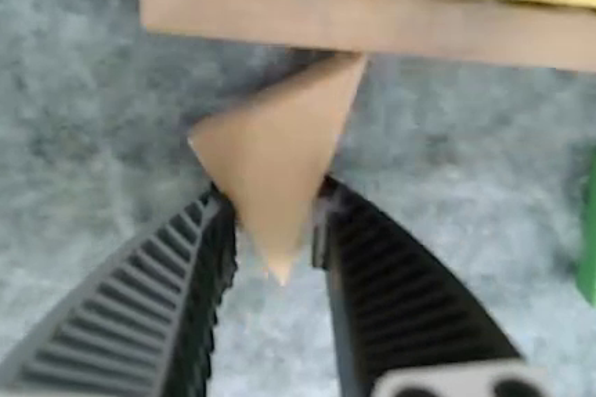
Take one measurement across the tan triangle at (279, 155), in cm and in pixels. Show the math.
Real size: about 2.5 cm
Opposite edges: (194, 126), (326, 171)
Size in the image = sqrt((326 - 194)^2 + (171 - 126)^2) = 139 px
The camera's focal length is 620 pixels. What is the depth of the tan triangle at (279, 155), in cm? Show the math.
Distance = focal length * real size / size in the image = 620 * 2.5 / 139 = 11.2 cm
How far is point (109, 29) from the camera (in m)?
0.102
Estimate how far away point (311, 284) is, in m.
0.134
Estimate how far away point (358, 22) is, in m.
0.102
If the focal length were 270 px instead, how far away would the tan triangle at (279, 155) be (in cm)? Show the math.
Distance = focal length * real size / size in the image = 270 * 2.5 / 139 = 4.9 cm
